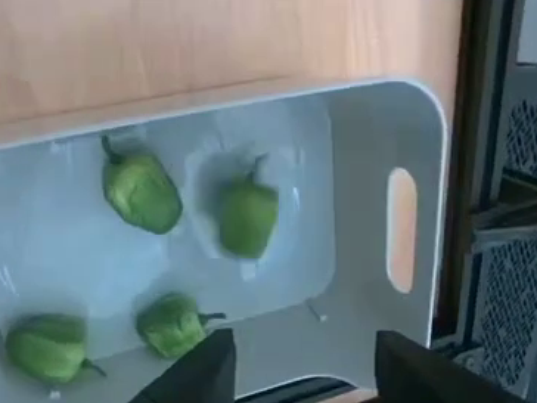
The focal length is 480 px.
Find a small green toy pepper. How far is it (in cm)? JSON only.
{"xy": [46, 335], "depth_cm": 21.9}
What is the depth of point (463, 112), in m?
0.249
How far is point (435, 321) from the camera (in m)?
0.311
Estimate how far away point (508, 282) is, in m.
0.292
